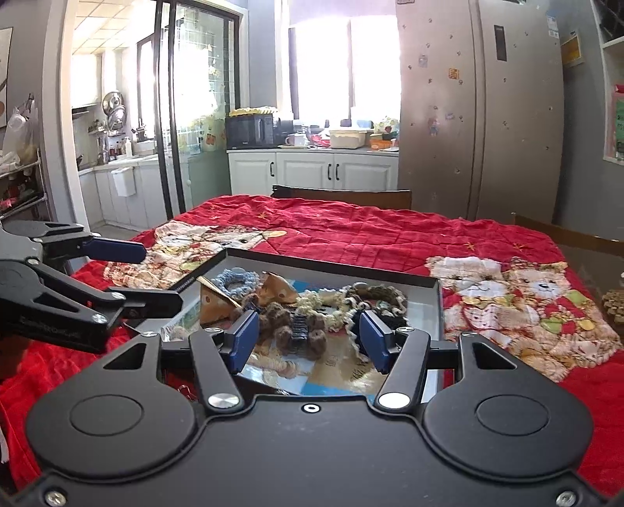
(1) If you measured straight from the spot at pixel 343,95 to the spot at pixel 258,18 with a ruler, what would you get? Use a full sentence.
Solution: Taking depth into account, the spot at pixel 343,95 and the spot at pixel 258,18 are 1.11 metres apart.
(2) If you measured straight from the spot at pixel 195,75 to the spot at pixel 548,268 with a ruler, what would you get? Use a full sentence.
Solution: Taking depth into account, the spot at pixel 195,75 and the spot at pixel 548,268 are 2.44 metres apart.
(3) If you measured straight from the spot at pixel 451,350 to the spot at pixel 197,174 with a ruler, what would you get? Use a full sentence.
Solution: Taking depth into account, the spot at pixel 451,350 and the spot at pixel 197,174 are 2.32 metres apart.
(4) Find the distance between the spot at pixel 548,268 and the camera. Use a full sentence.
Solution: The spot at pixel 548,268 lies at roughly 0.40 metres from the camera.
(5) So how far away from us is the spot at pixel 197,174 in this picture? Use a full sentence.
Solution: In this image, the depth of the spot at pixel 197,174 is roughly 2.12 metres.
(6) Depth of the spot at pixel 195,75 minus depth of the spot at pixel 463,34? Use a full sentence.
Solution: Subtracting the depth of the spot at pixel 463,34 from that of the spot at pixel 195,75 gives 0.89 metres.
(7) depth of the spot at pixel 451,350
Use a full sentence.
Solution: Seen from the camera, the spot at pixel 451,350 lies at a depth of 0.08 metres.
